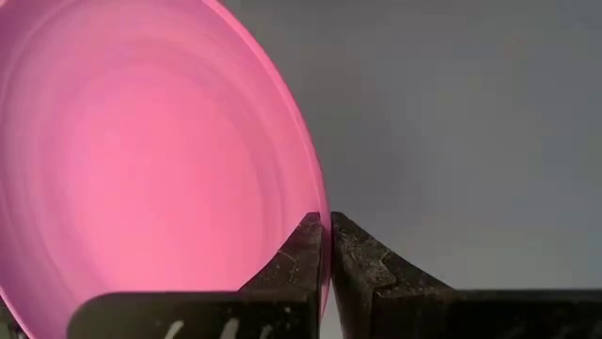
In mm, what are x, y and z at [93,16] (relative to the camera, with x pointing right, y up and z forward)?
(-89, 66, 128)

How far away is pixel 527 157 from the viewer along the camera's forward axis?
5.33 inches

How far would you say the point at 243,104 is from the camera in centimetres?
11.7

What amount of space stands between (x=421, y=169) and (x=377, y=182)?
0.025m

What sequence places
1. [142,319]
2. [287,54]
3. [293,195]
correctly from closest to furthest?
1. [142,319]
2. [293,195]
3. [287,54]

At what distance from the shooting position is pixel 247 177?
12.7 cm

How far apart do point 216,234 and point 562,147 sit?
0.155m

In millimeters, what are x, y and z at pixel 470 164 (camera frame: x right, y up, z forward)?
(81, 4, 147)

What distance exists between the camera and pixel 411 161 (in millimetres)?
161

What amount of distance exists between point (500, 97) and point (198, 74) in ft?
0.437

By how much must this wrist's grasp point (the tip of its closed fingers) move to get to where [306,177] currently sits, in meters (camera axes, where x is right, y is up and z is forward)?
(-0.009, 0.017, 0.000)

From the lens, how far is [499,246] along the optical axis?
0.145 meters

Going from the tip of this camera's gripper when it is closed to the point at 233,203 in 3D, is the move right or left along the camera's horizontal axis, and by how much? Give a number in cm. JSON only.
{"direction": "left", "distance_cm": 4.0}

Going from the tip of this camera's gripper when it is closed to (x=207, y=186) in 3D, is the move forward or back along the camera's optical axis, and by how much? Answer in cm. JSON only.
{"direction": "forward", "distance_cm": 2.6}

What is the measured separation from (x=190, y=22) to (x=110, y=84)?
5.8cm

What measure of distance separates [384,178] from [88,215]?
16.4cm

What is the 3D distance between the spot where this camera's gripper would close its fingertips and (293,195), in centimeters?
1.8

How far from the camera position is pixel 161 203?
0.483 feet

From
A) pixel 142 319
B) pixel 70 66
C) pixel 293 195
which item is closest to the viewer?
pixel 142 319

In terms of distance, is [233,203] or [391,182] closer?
[233,203]

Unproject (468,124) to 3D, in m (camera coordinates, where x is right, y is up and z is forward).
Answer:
(0.079, 0.023, 0.145)

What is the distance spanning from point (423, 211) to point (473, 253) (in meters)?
0.031

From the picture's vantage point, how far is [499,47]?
0.135 m

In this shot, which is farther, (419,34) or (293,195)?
(419,34)

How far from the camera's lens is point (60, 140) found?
15.8cm

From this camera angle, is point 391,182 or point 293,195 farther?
point 391,182

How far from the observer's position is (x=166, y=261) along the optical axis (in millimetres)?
153
